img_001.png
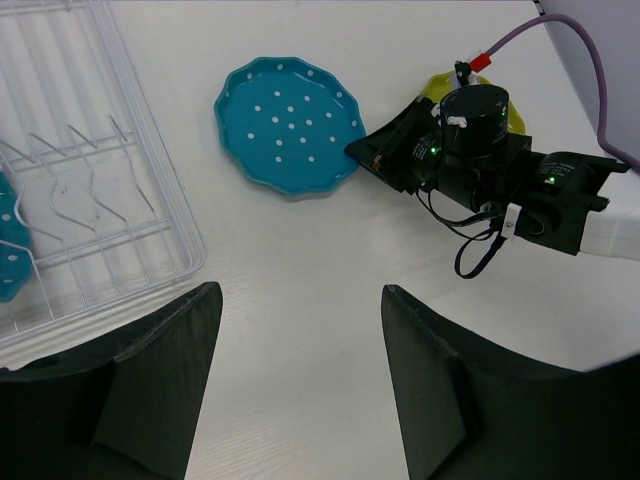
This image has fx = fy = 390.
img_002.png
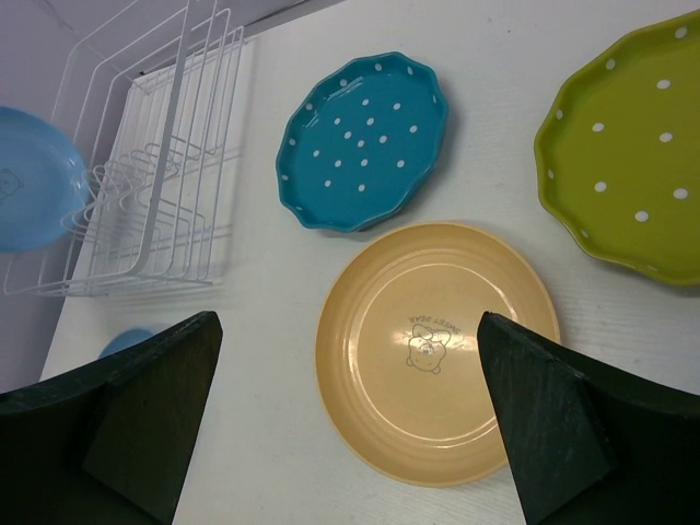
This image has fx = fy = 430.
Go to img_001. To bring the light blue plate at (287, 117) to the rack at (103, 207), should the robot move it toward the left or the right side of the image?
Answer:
Left
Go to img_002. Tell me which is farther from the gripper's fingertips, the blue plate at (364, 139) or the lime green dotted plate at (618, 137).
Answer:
The blue plate
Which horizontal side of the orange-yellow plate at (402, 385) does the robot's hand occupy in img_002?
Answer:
Left
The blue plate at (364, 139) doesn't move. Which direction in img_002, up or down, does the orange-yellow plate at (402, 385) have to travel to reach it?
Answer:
Up
